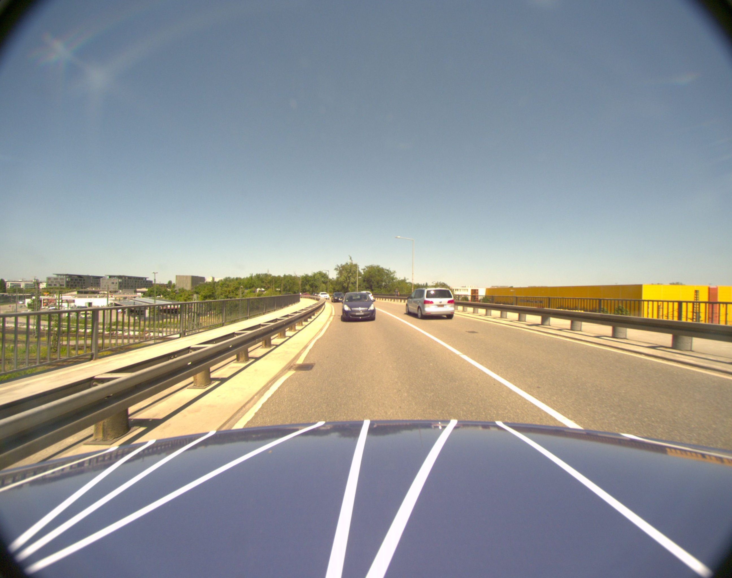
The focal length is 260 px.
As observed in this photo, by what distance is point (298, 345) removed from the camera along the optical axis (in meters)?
7.70

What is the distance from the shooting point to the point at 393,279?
65.1 metres

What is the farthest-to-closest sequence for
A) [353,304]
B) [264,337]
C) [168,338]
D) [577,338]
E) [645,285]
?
[645,285]
[353,304]
[577,338]
[168,338]
[264,337]

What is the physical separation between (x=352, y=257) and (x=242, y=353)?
219ft

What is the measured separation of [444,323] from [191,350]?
10.1 m

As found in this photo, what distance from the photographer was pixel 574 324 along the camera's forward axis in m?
7.94

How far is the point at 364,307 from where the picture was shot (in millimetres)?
13431

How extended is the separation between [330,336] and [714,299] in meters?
130

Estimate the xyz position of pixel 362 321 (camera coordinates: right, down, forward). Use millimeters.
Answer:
(-260, 1422, 12402)

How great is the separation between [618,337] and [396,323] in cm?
783

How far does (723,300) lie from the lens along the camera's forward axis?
79948mm

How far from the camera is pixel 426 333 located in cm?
967

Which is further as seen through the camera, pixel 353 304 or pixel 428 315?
pixel 353 304

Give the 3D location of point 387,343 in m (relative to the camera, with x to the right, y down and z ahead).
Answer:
(0.65, 1.62, 8.14)

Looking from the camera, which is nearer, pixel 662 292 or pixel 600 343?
pixel 600 343

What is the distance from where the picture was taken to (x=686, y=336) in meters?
5.21

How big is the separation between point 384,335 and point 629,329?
21.8 feet

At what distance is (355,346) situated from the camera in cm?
763

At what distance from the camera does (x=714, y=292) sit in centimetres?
7995

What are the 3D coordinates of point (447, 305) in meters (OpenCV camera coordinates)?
(3.69, 0.64, 11.84)

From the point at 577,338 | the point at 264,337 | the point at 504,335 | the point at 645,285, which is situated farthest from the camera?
the point at 645,285

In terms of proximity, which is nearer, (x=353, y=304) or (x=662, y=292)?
(x=353, y=304)

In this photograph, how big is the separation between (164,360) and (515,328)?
11.3 metres
